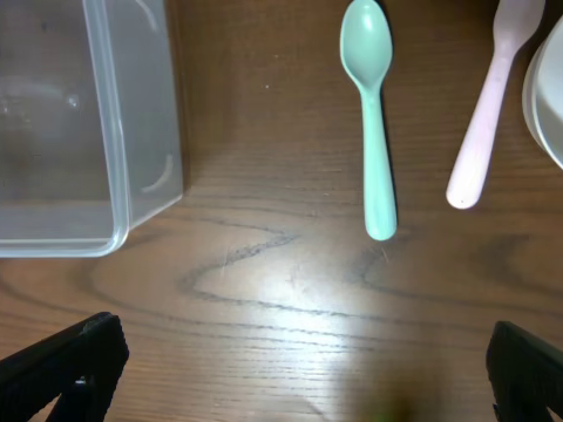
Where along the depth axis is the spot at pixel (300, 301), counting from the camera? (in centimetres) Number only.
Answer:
29.9
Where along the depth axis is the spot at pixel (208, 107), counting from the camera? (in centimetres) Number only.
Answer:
27.9
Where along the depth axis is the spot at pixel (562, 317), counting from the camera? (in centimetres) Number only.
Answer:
26.0
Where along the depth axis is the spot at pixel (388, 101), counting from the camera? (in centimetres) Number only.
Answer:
25.3
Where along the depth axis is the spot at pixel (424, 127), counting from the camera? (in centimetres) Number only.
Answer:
25.2
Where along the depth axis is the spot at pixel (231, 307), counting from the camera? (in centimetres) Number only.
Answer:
31.3
